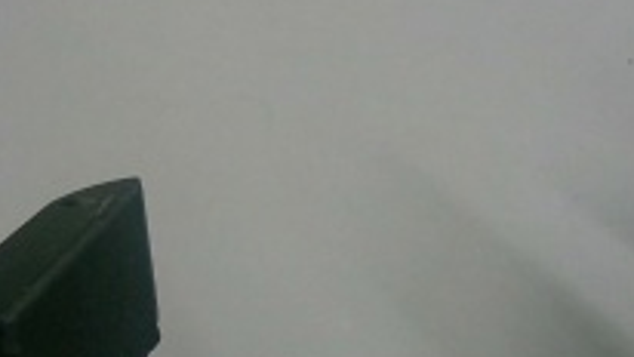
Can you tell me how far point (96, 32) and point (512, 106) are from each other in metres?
0.149

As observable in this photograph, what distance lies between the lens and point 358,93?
0.183 m

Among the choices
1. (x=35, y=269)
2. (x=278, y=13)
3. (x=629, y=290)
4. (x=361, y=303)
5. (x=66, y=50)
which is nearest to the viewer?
(x=35, y=269)

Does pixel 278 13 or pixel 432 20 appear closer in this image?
pixel 432 20

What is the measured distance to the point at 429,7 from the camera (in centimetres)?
18.9

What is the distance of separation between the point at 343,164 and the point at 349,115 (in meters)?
0.015

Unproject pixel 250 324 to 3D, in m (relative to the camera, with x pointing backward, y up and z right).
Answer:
(-0.160, -0.035, -0.016)

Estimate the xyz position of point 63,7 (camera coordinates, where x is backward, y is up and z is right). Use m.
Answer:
(-0.255, 0.062, -0.091)

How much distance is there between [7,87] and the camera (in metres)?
0.243

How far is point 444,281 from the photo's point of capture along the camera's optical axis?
0.481ft

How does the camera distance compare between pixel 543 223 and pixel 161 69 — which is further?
pixel 161 69

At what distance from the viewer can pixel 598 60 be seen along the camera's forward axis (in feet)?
0.525

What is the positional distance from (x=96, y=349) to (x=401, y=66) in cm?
12.2

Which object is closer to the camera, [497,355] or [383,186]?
[497,355]

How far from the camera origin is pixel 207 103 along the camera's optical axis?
203mm

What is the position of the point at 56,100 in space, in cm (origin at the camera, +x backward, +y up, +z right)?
(-23.0, 2.5, -8.5)

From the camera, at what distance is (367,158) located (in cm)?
17.1

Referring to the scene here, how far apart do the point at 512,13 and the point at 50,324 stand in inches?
5.67

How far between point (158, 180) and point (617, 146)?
12.3 centimetres

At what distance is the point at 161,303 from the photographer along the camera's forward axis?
0.173 metres

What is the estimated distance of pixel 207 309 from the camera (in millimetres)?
167

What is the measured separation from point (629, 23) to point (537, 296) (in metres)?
0.075

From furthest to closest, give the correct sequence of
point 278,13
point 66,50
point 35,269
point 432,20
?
point 66,50 → point 278,13 → point 432,20 → point 35,269
